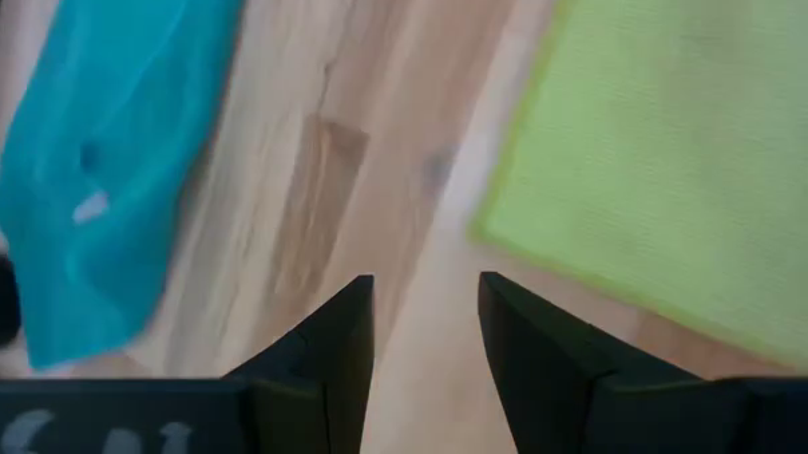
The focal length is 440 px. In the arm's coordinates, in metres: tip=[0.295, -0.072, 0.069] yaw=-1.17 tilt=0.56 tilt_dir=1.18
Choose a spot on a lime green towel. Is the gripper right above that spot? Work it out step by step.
Lime green towel: at (649, 194)
Going straight down, the gripper lands at: (485, 269)
Gap right in the image ≈ 0.060 m
Gap up in the image ≈ 0.030 m
Image right, in the arm's axes = (cos(yaw), sin(yaw)) = (cos(-1.17), sin(-1.17)) = (0.390, -0.921)
Image up, in the arm's axes = (-sin(yaw), cos(yaw)) = (0.921, 0.390)
Move = gap right × image right + gap up × image up = 0.060 × (0.390, -0.921) + 0.030 × (0.921, 0.390) = (0.051, -0.044) m
New position = tip + move = (0.295, -0.072) + (0.051, -0.044) = (0.346, -0.116) m
Distance to move = √(0.051² + (-0.044)²) = 0.067 m
Lined up (within 0.02 m)? 0.067 ≥ 0.02, so no
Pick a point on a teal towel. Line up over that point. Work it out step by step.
Teal towel: at (117, 111)
Going straight down, the gripper lands at: (485, 269)
Gap right in the image ≈ -0.229 m
Gap up in the image ≈ 0.094 m
Image right, in the arm's axes = (cos(yaw), sin(yaw)) = (cos(-1.17), sin(-1.17)) = (0.390, -0.921)
Image up, in the arm's axes = (-sin(yaw), cos(yaw)) = (0.921, 0.390)
Move = gap right × image right + gap up × image up = -0.229 × (0.390, -0.921) + 0.094 × (0.921, 0.390) = (-0.003, 0.248) m
New position = tip + move = (0.295, -0.072) + (-0.003, 0.248) = (0.292, 0.176) m
Distance to move = √((-0.003)² + 0.248²) = 0.248 m
Lined up before the move (within 0.02 m)? 0.248 ≥ 0.02, so no
